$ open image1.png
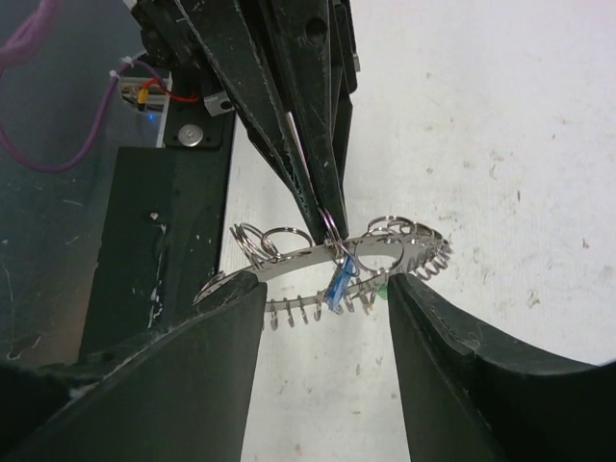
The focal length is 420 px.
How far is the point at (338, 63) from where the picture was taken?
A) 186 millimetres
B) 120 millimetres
A
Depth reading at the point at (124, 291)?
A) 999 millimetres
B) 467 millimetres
B
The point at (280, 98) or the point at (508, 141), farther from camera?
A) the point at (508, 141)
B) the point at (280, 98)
A
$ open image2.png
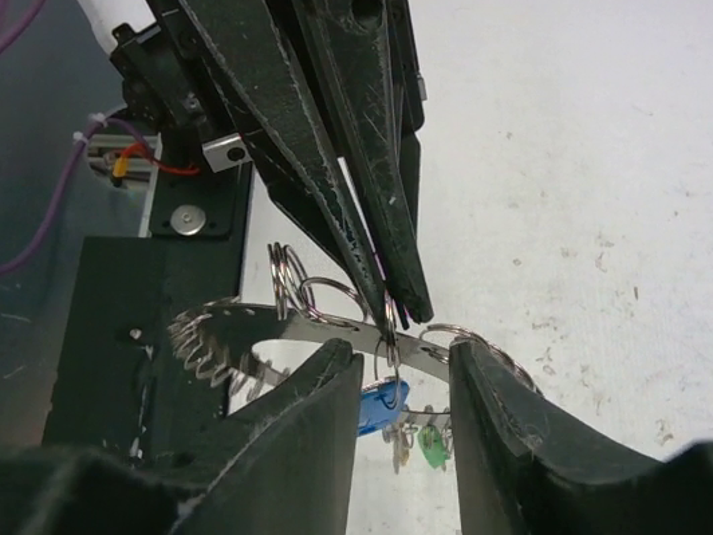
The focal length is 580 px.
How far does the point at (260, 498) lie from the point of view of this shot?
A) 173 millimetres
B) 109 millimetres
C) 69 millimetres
C
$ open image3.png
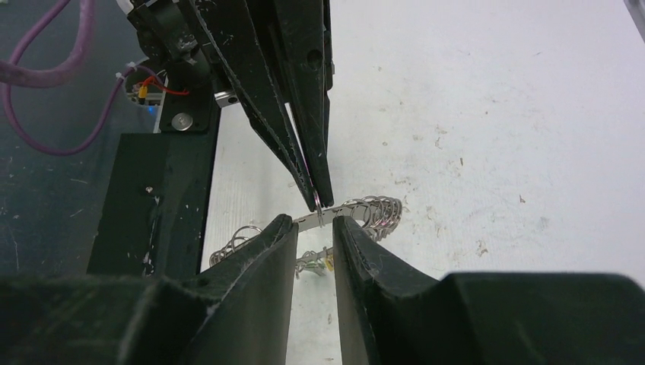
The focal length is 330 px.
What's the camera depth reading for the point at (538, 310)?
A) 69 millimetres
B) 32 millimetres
B
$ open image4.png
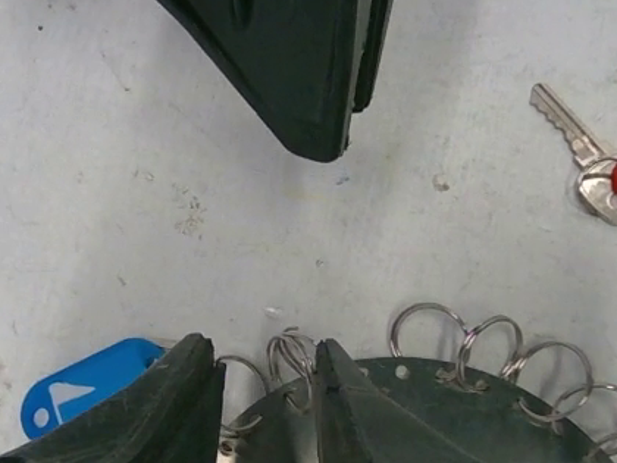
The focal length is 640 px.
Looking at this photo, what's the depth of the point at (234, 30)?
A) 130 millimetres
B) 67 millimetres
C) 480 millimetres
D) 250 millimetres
A
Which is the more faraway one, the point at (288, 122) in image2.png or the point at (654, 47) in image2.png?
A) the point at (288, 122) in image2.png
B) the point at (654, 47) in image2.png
B
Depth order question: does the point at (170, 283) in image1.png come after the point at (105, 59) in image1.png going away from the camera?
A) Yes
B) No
B
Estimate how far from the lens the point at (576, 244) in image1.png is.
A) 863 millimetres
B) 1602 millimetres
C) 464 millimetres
C
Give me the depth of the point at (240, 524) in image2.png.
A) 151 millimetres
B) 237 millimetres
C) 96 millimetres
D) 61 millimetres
D
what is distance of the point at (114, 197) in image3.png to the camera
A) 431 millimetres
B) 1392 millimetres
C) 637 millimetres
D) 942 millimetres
A
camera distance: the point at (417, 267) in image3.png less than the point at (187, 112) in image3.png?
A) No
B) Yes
B
